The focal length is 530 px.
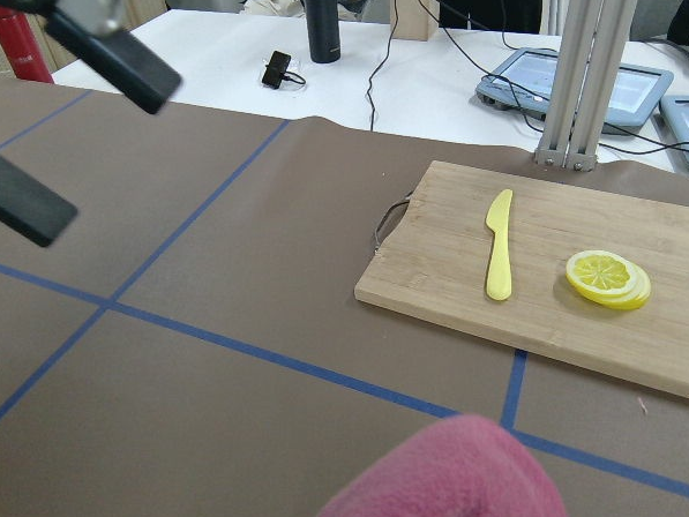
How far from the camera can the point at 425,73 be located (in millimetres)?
1142

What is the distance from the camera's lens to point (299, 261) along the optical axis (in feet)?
1.865

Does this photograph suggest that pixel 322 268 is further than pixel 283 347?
Yes

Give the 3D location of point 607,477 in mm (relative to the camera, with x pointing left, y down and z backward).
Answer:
(-186, 154, -377)

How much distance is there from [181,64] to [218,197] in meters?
0.775

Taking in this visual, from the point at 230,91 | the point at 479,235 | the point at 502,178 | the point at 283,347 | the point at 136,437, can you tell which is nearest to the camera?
the point at 136,437

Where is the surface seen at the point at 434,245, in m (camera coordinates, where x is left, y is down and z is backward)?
(-0.093, -0.014, -0.548)

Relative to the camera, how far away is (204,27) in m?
1.474

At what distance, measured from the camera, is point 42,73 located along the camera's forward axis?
103.1cm

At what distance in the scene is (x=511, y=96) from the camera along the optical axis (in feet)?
3.214

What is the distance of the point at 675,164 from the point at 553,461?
615mm

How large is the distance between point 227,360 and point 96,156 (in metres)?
0.451

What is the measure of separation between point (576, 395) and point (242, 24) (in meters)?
1.366

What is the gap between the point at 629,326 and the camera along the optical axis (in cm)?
45.4

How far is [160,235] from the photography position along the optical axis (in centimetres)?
62.0

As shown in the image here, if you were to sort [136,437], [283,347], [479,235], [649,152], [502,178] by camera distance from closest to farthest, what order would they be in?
[136,437] → [283,347] → [479,235] → [502,178] → [649,152]

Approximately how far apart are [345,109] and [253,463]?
2.598ft

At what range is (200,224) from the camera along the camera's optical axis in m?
0.630

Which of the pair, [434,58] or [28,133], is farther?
[434,58]

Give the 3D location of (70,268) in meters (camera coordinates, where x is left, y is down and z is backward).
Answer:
(0.301, 0.011, -0.589)

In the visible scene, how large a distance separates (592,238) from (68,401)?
1.687ft

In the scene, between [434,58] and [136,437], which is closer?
[136,437]

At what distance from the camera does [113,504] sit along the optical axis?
1.279 feet
